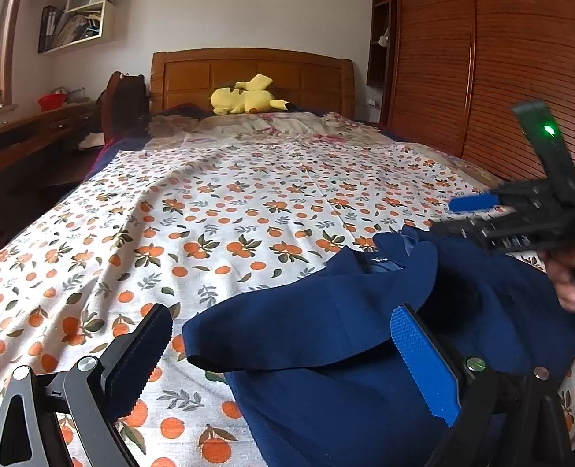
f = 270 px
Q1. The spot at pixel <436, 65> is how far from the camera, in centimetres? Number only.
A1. 110.9

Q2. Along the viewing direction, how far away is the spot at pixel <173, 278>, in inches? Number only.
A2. 12.4

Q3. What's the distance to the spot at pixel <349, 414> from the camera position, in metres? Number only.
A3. 0.154

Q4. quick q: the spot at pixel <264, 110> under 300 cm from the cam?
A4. Yes

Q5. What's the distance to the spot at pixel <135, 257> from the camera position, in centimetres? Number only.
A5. 34.4

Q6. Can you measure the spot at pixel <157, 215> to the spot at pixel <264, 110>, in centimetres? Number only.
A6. 132.6

